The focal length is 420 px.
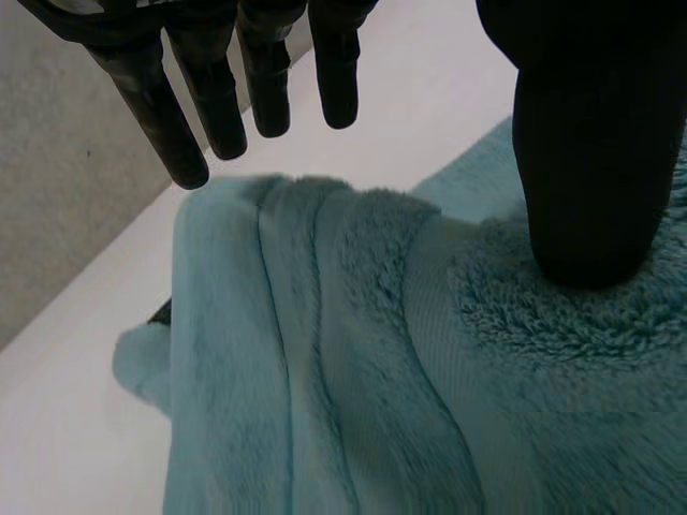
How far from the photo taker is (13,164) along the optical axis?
1.685 ft

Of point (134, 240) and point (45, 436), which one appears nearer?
point (45, 436)

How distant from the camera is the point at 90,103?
53.8cm

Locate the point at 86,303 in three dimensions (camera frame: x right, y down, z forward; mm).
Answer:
(-300, 49, 487)

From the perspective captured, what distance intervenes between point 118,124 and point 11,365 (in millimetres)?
329

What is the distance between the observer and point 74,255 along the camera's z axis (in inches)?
22.76

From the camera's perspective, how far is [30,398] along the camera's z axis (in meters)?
0.397

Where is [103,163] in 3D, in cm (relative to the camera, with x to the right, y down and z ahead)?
(-32.6, -13.2, 56.5)

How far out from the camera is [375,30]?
0.530 meters

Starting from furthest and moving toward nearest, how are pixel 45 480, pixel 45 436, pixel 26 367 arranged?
pixel 26 367 → pixel 45 436 → pixel 45 480

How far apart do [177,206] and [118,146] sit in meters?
0.137

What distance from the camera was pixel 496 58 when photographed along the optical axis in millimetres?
311

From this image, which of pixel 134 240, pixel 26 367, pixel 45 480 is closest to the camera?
pixel 45 480

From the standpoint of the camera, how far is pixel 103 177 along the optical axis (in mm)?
570

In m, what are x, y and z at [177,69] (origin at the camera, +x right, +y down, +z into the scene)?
(-0.230, -0.265, 0.577)

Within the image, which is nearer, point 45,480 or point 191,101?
point 45,480

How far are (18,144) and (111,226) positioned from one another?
142 millimetres

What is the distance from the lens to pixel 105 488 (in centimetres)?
24.5

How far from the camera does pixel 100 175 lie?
567 millimetres

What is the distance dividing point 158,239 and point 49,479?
10.40 inches

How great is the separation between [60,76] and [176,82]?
0.136 m

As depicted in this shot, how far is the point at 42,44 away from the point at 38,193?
178 mm
